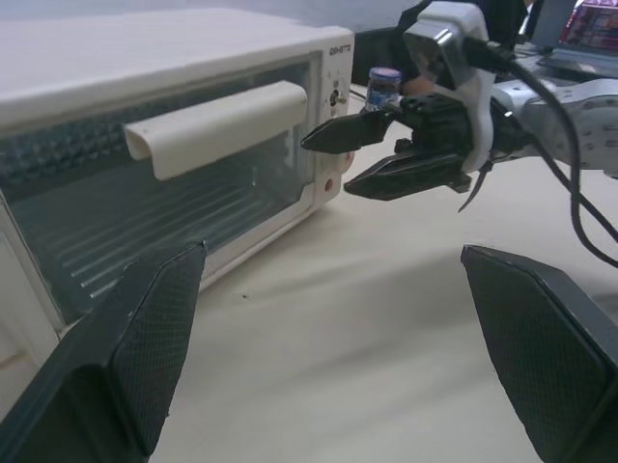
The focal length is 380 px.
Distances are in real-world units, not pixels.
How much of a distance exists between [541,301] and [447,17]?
0.20 meters

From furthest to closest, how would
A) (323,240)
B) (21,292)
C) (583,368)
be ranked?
(323,240) → (21,292) → (583,368)

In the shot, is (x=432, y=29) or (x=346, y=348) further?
(x=346, y=348)

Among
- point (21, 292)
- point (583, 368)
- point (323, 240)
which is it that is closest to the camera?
point (583, 368)

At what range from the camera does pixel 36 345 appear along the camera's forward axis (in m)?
0.20

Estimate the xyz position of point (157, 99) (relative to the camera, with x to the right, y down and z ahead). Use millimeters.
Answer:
(-85, -75, 214)

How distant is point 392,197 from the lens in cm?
27.1

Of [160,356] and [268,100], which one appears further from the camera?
[268,100]

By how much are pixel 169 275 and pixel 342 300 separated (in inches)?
11.00

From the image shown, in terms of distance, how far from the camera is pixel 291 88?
0.27 metres

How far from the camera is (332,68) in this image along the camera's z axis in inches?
12.16

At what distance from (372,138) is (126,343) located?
299 mm

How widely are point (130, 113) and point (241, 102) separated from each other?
0.07 m

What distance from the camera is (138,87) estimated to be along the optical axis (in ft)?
0.66

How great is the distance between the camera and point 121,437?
0.06 meters

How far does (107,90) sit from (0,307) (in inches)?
4.67

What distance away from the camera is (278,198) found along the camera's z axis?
37.4cm

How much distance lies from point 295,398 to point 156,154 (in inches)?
7.29

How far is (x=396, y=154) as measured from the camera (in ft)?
0.91

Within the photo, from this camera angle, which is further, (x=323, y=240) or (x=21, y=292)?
(x=323, y=240)

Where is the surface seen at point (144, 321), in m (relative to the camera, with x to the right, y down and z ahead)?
(-0.028, 0.015, 0.065)

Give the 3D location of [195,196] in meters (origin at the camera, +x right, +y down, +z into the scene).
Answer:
(-0.102, -0.033, 0.341)

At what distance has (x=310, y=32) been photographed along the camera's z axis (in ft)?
0.99
